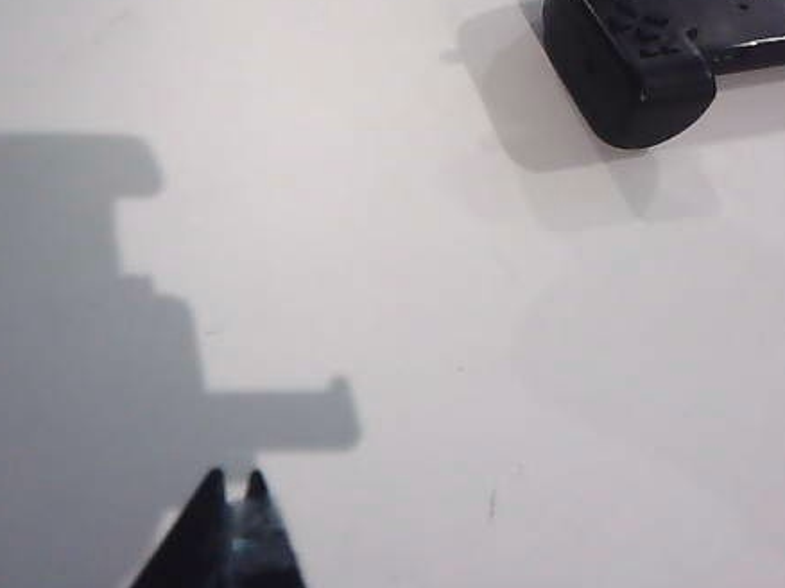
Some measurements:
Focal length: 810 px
1. Is the remote control on the left or right of the gripper as seen in the photo?
right
2. What's the approach-axis offset to the remote control from the fingertips (cm)?
28.7 centimetres
